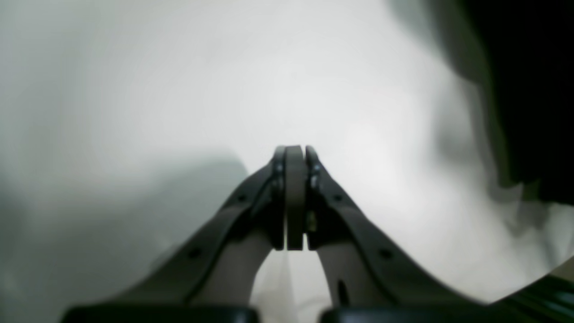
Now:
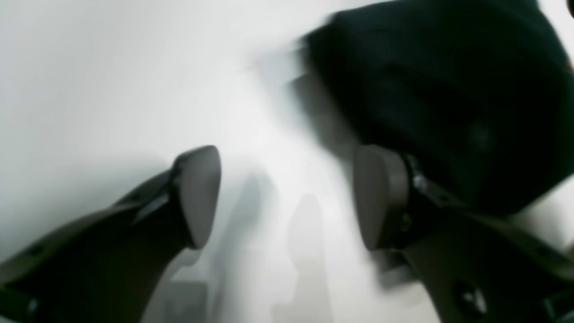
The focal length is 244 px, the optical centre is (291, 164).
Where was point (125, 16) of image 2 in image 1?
out of view
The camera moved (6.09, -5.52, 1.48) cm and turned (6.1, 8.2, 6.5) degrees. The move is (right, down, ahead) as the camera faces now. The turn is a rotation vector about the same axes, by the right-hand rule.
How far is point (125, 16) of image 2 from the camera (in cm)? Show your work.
Same point in image 1: out of view, so can't triangulate
Estimated depth ≈ 15.8 cm
